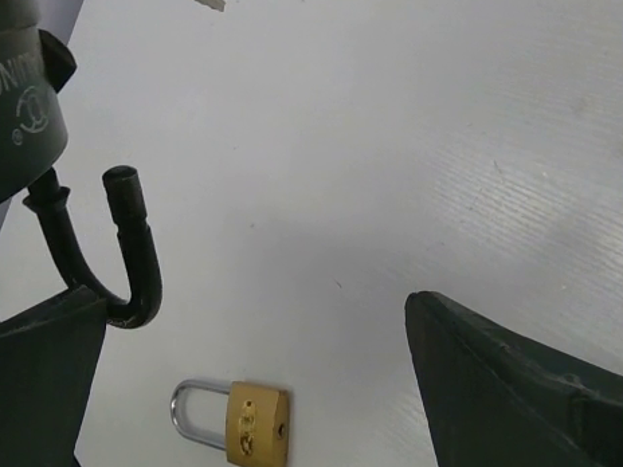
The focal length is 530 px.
Prompt: Suppose the picture is rotated 360 degrees. Which side of the gripper would the black shackle at pixel column 108, row 267 then be on, left or right?
Response: Left

Prompt: If the wrist camera were rolled a half turn about its viewing axis before the shot, which side of the black shackle at pixel column 108, row 267 would the brass padlock at pixel column 257, row 426 appear on, left or right?
Response: Left

Prompt: Which direction should the brass padlock at pixel column 257, row 426 be pushed, toward the camera or away from the camera, so it ends up the same distance from the lens as the black shackle at pixel column 108, row 267?
Response: Away from the camera

